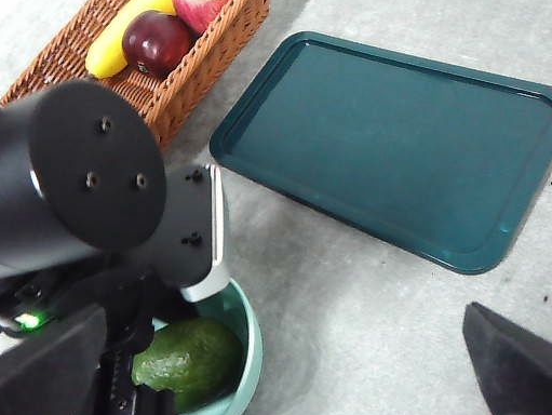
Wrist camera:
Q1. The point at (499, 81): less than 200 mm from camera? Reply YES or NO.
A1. NO

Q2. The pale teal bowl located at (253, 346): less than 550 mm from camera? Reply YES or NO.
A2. YES

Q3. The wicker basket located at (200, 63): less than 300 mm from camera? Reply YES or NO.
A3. NO

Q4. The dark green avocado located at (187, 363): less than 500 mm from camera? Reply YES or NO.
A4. YES

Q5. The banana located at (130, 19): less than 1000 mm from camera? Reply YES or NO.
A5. YES

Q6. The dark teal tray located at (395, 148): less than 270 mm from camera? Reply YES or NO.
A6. NO

